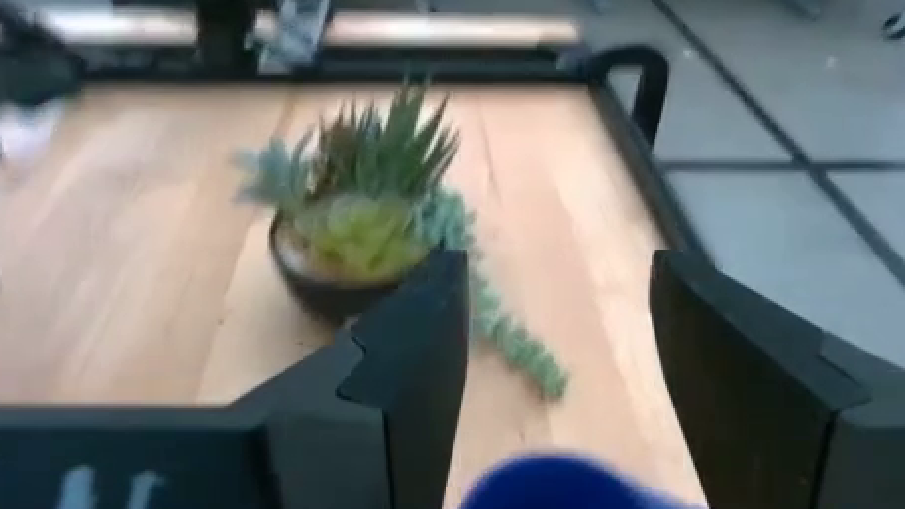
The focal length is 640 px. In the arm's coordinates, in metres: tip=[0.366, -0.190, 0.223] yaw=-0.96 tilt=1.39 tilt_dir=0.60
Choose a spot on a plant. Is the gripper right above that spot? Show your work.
Plant: pixel (359, 195)
Where the gripper would land: below the picture
Error right in the picture ≈ -0.081 m
Error up in the picture ≈ 0.220 m
Picture right, in the arm's axes = (cos(yaw), sin(yaw)) = (cos(-0.96), sin(-0.96)) = (0.574, -0.819)
Picture up, in the arm's axes = (-sin(yaw), cos(yaw)) = (0.819, 0.574)
Move = error right * picture right + error up * picture up = -0.081 * (0.574, -0.819) + 0.220 * (0.819, 0.574) = (0.134, 0.193) m
Goal = tip + move = (0.366, -0.190) + (0.134, 0.193) = (0.500, 0.003) m
Length of the move = sqrt(0.134^2 + 0.193^2) = 0.235 m
Lined up (within 0.02 m)? 0.235 >= 0.02, so no
